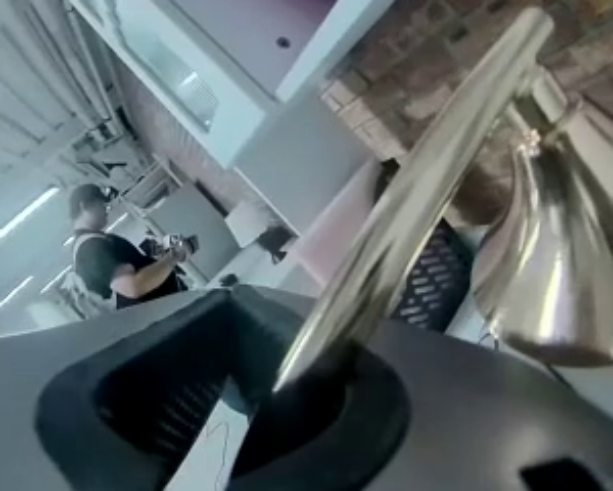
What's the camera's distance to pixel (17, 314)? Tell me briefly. Somewhere near 320.0 cm.
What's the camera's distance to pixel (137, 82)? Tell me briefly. Somewhere near 167.4 cm.
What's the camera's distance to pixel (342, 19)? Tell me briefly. Somewhere near 15.4 cm.
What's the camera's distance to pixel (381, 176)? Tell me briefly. Somewhere near 58.8 cm.
